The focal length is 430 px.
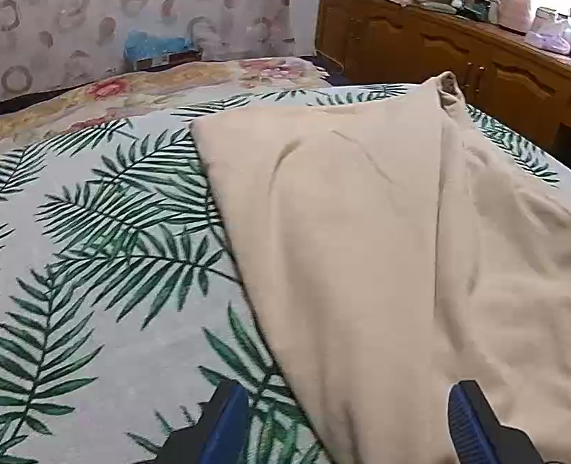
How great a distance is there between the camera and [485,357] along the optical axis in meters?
0.162

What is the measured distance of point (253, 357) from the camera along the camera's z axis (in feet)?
0.616

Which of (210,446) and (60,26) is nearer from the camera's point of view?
(210,446)

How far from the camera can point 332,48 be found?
7.160 feet

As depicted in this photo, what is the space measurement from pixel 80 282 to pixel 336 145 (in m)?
0.192

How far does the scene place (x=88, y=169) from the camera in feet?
1.040

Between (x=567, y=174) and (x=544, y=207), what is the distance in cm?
18.9

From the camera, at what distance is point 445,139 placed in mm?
291

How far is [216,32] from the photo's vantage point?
198.4 centimetres

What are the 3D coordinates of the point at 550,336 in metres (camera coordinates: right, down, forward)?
(0.125, 0.048, 0.172)

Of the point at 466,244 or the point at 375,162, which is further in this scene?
the point at 375,162

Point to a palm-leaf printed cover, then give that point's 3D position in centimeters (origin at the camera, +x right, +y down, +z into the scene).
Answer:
(5, 319), at (-15.5, 4.1, 19.6)

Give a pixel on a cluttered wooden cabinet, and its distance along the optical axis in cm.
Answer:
(468, 52), 140.7 cm

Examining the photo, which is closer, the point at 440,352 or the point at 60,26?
the point at 440,352

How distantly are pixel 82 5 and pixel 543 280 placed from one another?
2097 mm

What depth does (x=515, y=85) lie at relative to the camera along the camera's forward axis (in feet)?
4.143

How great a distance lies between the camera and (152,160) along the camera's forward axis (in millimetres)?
327

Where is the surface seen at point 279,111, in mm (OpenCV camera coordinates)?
(-8, -108, 377)

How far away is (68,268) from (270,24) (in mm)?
2149
